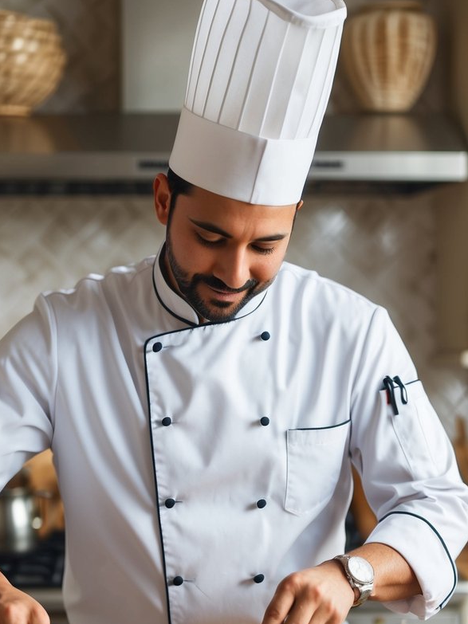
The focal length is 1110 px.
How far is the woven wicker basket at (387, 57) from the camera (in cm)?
281.4
